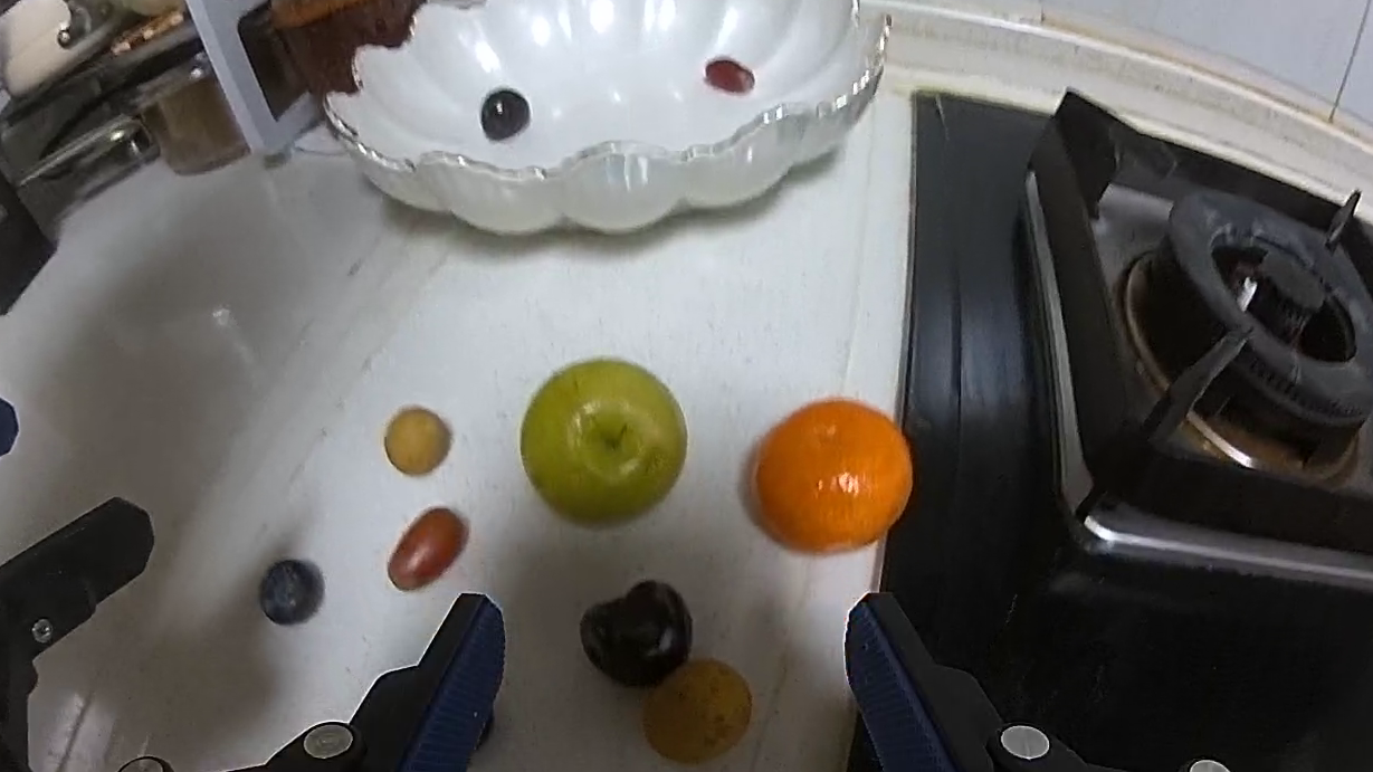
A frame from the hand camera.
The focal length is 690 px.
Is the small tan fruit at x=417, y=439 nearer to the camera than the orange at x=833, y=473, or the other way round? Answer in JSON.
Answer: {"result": "orange"}
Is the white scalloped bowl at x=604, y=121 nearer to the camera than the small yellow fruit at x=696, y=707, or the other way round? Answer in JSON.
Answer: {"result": "small yellow fruit"}
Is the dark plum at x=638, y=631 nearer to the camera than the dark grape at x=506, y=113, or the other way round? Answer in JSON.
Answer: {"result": "dark plum"}
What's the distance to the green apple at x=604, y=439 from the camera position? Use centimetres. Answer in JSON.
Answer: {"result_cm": 18.4}
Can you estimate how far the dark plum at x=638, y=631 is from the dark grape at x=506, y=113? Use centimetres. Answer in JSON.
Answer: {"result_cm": 29.1}
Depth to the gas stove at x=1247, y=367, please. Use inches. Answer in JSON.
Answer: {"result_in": 6.7}
